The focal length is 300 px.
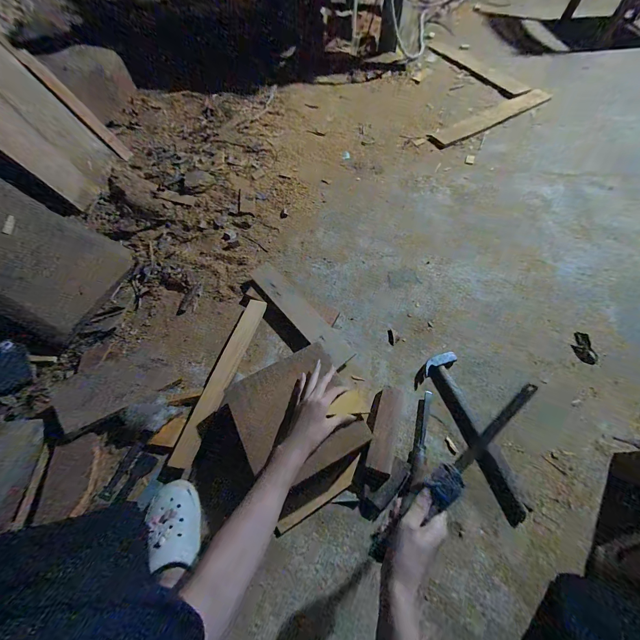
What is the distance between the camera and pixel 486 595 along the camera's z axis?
1.693 ft

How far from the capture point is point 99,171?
1.086 metres

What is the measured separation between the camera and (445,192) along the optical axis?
1.042 meters

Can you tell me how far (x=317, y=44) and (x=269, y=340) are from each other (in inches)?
66.01

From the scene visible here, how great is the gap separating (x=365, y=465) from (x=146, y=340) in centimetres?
62.3

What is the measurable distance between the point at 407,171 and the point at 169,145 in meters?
0.977

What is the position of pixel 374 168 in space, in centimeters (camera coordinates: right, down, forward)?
(20.4, -56.8, 111.4)

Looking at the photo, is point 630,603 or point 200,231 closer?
point 630,603

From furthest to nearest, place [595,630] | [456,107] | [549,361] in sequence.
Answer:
[456,107] → [549,361] → [595,630]

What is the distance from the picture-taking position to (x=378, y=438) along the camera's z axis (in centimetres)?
61.3

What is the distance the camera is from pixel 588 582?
1.650ft

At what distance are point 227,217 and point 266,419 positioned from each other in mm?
718

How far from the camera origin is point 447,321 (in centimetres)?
78.6

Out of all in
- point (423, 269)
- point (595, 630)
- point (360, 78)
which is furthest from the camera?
point (360, 78)

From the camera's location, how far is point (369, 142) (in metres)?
1.198

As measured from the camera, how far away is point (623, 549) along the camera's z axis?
51.2cm

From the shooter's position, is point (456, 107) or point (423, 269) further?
point (456, 107)

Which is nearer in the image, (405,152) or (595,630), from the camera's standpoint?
(595,630)

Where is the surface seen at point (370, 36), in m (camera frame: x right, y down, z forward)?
(0.254, -1.432, 1.499)

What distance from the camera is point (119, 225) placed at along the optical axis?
971 millimetres

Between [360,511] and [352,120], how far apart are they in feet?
4.753

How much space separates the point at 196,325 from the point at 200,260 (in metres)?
0.214

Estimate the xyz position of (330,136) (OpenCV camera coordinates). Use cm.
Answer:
(4.5, -77.2, 124.4)
